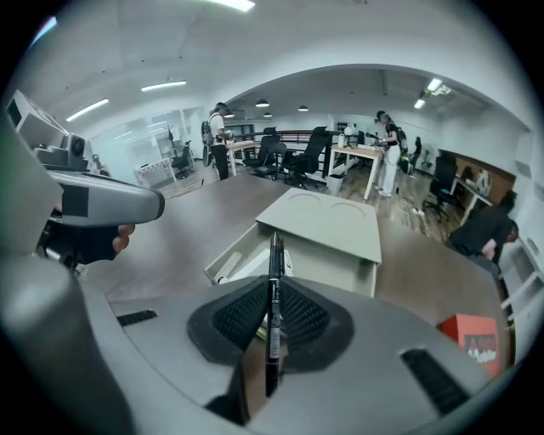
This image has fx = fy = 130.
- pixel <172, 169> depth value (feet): 11.4
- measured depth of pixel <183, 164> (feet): 12.2
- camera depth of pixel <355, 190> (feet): 6.8
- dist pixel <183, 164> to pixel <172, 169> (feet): 1.3
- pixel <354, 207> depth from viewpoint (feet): 0.9
